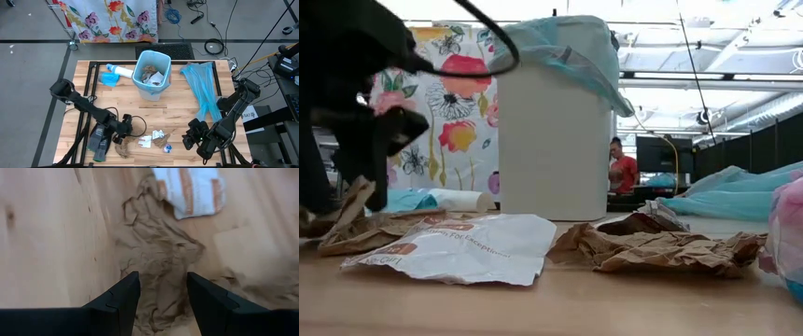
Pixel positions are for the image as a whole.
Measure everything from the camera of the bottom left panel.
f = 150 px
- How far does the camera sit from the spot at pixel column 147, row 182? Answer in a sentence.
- Along the camera's viewing axis, the spot at pixel column 147, row 182 is 14.9 cm out.
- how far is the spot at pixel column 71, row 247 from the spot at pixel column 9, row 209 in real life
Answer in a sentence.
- Between the spot at pixel column 9, row 209 and the spot at pixel column 71, row 247, the distance is 7.4 cm.
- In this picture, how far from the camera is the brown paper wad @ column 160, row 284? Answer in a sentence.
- In this image, the depth of the brown paper wad @ column 160, row 284 is roughly 12.7 cm.
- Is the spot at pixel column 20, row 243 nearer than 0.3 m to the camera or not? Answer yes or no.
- yes
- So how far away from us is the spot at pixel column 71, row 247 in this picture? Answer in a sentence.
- The spot at pixel column 71, row 247 sits 13.5 cm from the camera.
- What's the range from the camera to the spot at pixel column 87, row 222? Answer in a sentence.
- Measured from the camera, the spot at pixel column 87, row 222 is 14.0 cm away.
